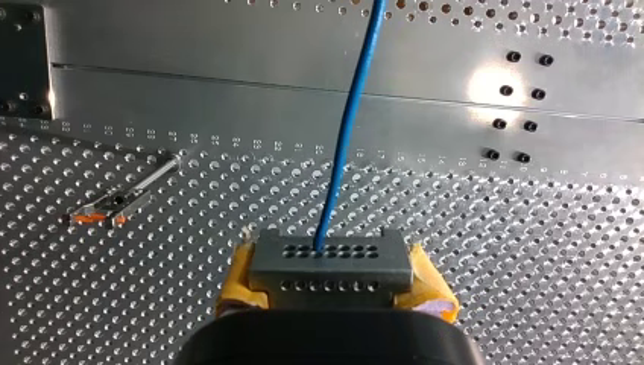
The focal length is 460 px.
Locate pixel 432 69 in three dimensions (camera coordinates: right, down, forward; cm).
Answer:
(9.9, -11.5, 41.8)

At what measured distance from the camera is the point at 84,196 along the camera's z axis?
0.45m

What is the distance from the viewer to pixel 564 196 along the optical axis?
45.7 centimetres

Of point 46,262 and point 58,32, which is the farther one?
point 46,262

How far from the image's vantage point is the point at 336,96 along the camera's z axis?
0.43m

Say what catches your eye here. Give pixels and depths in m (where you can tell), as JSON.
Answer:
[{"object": "connector", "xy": [331, 266]}, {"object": "perforated table", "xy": [533, 266], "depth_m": 0.479}, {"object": "blue cable", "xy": [347, 137]}, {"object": "orange-tipped clip", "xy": [114, 206], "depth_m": 0.314}]

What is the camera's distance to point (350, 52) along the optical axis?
0.41 m

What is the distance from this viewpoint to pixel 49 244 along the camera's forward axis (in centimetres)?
46.8

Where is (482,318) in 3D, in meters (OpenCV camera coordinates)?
(0.172, 0.134, 0.498)

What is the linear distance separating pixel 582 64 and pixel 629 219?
169 millimetres

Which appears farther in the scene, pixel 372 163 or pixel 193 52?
pixel 372 163

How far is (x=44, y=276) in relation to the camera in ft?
1.57

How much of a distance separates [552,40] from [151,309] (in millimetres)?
476

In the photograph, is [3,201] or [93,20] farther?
[3,201]

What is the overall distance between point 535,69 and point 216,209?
329 mm

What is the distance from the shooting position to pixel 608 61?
1.370 feet

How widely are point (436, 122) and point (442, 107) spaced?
15 mm

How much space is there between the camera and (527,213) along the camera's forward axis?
1.514 ft
